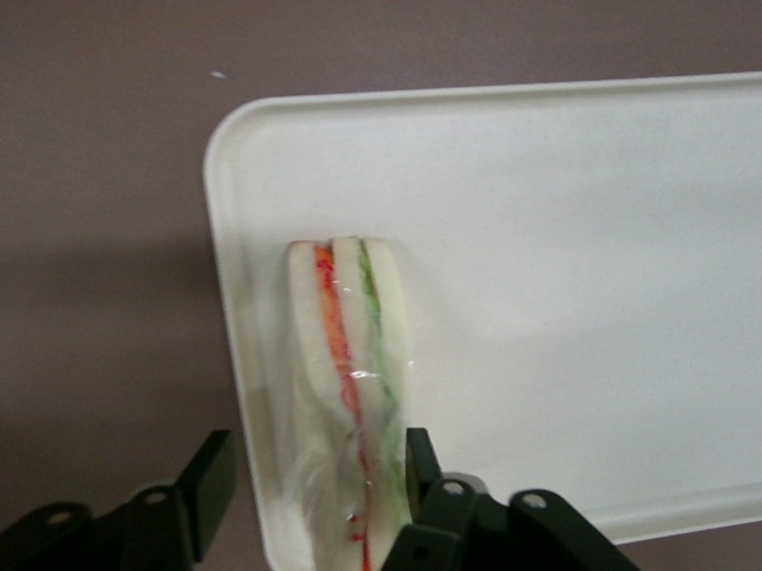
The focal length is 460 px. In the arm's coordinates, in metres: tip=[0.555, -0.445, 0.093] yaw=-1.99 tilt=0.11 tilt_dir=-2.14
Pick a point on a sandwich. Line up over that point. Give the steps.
Sandwich: at (347, 358)
Spot straight below the gripper: (349, 436)
Offset right in the image ≈ 0.000 m
Offset up in the image ≈ 0.021 m
Image right, in the arm's axes = (cos(yaw), sin(yaw)) = (cos(-1.99), sin(-1.99)) = (-0.407, -0.913)
Image up, in the arm's axes = (-sin(yaw), cos(yaw)) = (0.913, -0.407)
Move = offset right × image right + offset up × image up = 0.000 × (-0.407, -0.913) + 0.021 × (0.913, -0.407) = (0.019, -0.009) m
New position = tip + move = (0.555, -0.445) + (0.019, -0.009) = (0.574, -0.454) m
Length of the move = √(0.019² + (-0.009)²) = 0.021 m
Lined up already (within 0.02 m)? 0.021 ≥ 0.02, so no
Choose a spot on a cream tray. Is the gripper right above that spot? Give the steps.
Cream tray: at (572, 238)
Spot straight below the gripper: (349, 436)
Offset right in the image ≈ 0.125 m
Offset up in the image ≈ 0.062 m
Image right, in the arm's axes = (cos(yaw), sin(yaw)) = (cos(-1.99), sin(-1.99)) = (-0.407, -0.913)
Image up, in the arm's axes = (-sin(yaw), cos(yaw)) = (0.913, -0.407)
Move = offset right × image right + offset up × image up = 0.125 × (-0.407, -0.913) + 0.062 × (0.913, -0.407) = (0.006, -0.139) m
New position = tip + move = (0.555, -0.445) + (0.006, -0.139) = (0.561, -0.584) m
Length of the move = √(0.006² + (-0.139)²) = 0.139 m
Lined up (within 0.02 m)? 0.139 ≥ 0.02, so no
